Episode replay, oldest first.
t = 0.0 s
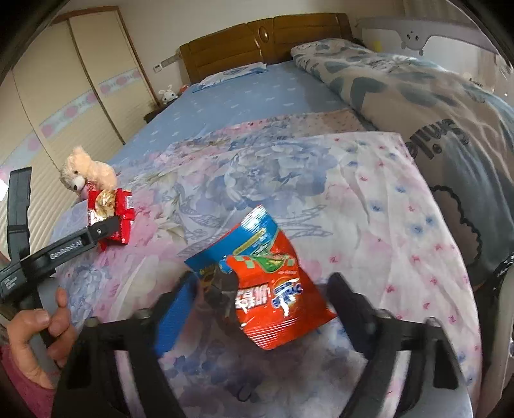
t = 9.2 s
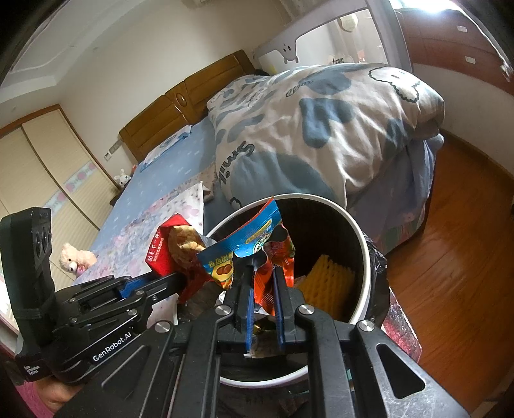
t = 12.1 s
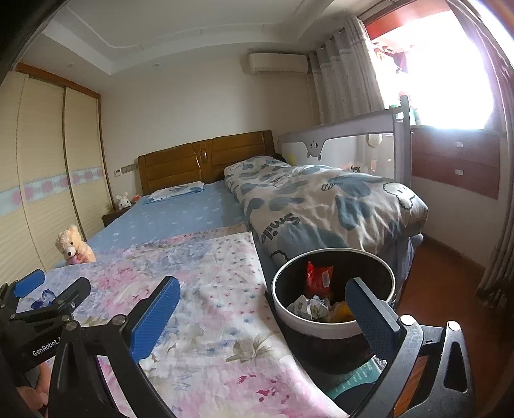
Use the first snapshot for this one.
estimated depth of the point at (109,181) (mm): 446
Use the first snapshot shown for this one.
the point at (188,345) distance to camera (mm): 111
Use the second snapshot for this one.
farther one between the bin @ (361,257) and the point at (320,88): point at (320,88)
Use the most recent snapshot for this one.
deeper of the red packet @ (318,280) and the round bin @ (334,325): red packet
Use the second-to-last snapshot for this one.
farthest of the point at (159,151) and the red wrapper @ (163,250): point at (159,151)
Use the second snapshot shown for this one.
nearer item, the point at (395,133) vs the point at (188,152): point at (395,133)
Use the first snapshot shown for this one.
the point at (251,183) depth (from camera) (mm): 205
